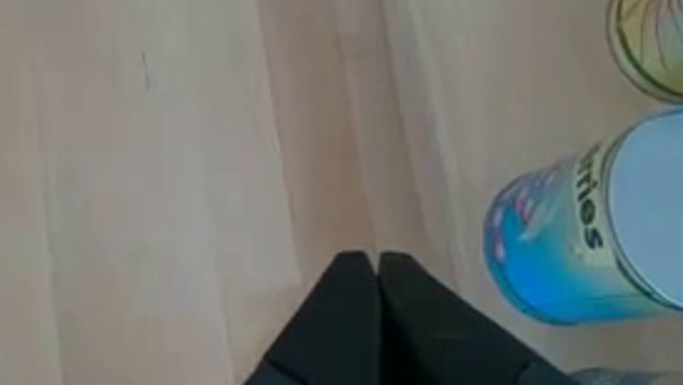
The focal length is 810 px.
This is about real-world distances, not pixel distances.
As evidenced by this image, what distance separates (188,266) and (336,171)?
0.11 m

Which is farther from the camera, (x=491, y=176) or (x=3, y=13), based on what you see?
(x=3, y=13)

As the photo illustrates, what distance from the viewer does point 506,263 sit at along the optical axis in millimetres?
336

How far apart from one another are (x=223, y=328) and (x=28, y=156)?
0.495 feet

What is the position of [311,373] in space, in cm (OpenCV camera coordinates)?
(-0.3, 1.6, 7.1)

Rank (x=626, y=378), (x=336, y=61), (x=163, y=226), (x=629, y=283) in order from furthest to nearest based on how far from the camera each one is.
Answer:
(x=336, y=61)
(x=163, y=226)
(x=626, y=378)
(x=629, y=283)

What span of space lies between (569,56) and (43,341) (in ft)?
1.02

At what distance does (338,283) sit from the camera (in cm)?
9.3

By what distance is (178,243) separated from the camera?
467 millimetres

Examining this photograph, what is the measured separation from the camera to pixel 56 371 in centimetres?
43.7

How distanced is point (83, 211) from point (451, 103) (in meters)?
0.23

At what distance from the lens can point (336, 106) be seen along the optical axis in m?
0.51

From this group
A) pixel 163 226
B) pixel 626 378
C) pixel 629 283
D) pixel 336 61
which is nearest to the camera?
pixel 629 283

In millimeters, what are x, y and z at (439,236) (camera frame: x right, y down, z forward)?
(59, 26, 506)

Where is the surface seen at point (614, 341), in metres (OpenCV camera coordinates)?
(0.115, 0.063, 0.356)

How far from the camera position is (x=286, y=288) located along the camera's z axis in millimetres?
478

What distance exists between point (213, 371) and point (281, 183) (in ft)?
0.38

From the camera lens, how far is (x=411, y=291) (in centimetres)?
9.1

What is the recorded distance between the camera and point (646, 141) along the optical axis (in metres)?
0.27

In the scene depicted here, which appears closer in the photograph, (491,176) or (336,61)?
(491,176)

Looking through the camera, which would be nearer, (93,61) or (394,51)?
(93,61)

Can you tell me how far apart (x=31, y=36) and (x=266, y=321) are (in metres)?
0.22

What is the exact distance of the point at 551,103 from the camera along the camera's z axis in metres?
0.37
